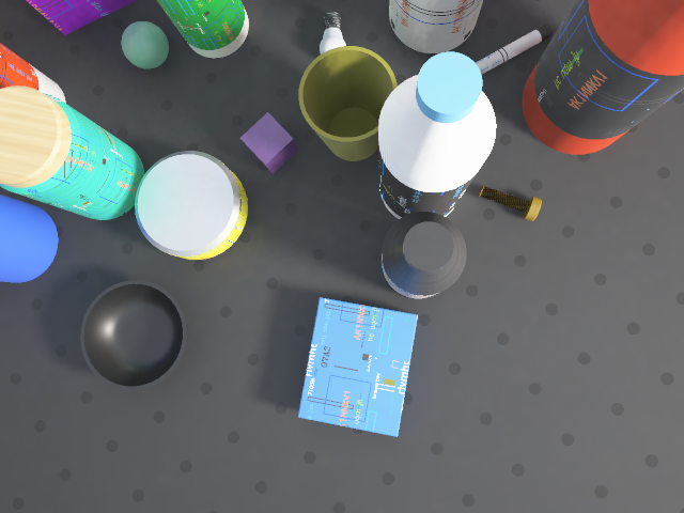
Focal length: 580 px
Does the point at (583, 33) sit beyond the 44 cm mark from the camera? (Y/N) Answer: N.
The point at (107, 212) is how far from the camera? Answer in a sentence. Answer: It's 46.4 cm away.
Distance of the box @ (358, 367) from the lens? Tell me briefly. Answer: Close to 43.6 cm.
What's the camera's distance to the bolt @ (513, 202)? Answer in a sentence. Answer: Its depth is about 45.6 cm.
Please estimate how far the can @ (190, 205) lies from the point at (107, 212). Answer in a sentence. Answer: My estimate is 7.2 cm.
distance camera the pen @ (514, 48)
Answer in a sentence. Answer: The pen @ (514, 48) sits about 47.1 cm away.
